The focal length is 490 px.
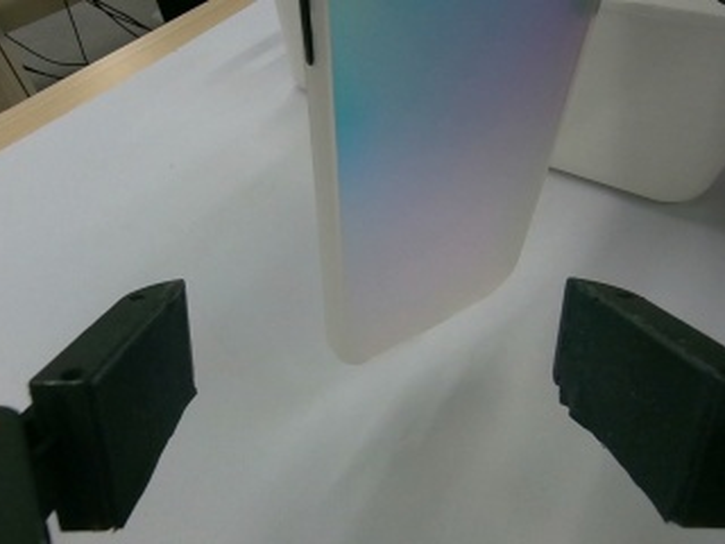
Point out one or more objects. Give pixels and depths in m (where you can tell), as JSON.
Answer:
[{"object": "white box", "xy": [692, 103], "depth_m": 0.214}, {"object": "phone", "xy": [433, 159]}]

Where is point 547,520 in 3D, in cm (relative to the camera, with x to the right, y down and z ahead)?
(6.2, 8.3, 16.8)

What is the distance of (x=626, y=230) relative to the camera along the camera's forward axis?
24.9 centimetres

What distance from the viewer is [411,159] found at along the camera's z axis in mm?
124

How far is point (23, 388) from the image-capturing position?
20.4 centimetres

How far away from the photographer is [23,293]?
0.785 ft

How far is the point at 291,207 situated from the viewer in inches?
10.84

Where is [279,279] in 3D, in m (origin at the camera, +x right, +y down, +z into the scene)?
(-0.041, 0.004, 0.241)

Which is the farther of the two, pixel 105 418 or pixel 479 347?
pixel 479 347

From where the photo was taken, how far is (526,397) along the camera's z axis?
0.196m

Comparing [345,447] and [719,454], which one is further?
[345,447]

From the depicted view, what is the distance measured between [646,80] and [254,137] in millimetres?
221

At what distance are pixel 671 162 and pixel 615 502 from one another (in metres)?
0.155

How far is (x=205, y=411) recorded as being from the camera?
0.196 metres

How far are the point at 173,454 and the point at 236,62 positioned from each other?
12.77 inches

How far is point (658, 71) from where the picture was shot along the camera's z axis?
0.212m

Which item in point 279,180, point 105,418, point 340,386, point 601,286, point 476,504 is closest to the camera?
point 105,418

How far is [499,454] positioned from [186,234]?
189 mm
